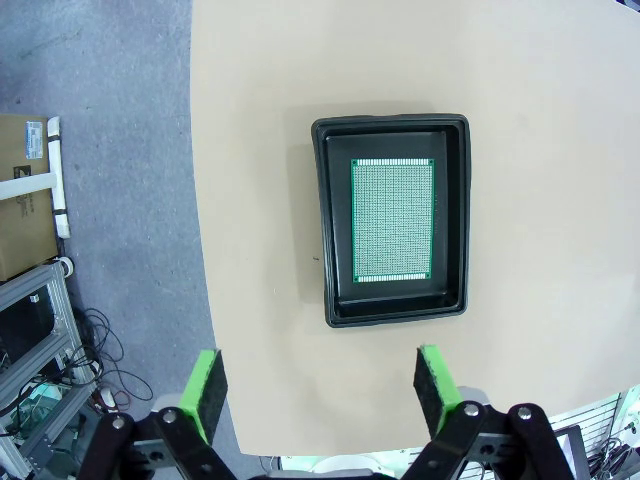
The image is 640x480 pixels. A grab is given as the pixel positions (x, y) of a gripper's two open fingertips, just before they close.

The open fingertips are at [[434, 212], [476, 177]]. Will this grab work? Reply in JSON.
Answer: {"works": true}

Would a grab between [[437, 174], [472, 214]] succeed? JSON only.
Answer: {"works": false, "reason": "off_balance"}

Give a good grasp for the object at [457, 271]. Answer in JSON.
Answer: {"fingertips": [[309, 209], [340, 206]]}

